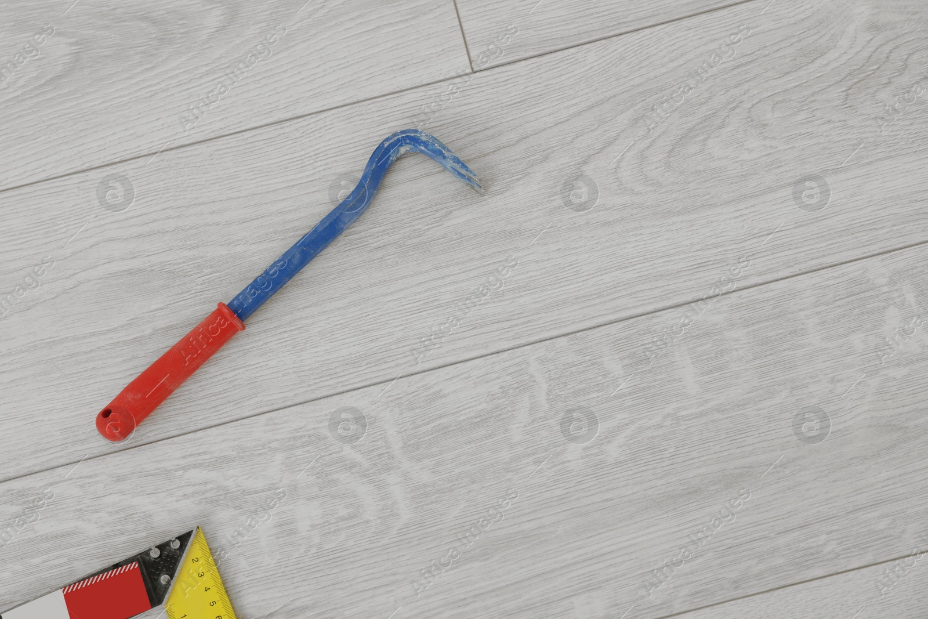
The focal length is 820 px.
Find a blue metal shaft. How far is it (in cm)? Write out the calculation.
Pixel: (347, 214)
Endpoints: (232, 309), (436, 140)
Size in the image = √((436 - 232)² + (309 - 140)²) = 265 px
Physical size ≈ 17.5 cm
Depth = focal length × physical size / size in the image = 820 × 17.5 / 265 = 54.2 cm
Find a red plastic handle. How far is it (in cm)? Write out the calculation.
Pixel: (167, 374)
Endpoints: (100, 433), (234, 312)
Size in the image = √((234 - 100)² + (433 - 312)²) = 181 px
Physical size ≈ 11.6 cm
Depth = focal length × physical size / size in the image = 820 × 11.6 / 181 = 52.6 cm
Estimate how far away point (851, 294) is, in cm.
56.7
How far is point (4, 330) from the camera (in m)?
0.563
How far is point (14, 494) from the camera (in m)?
0.556
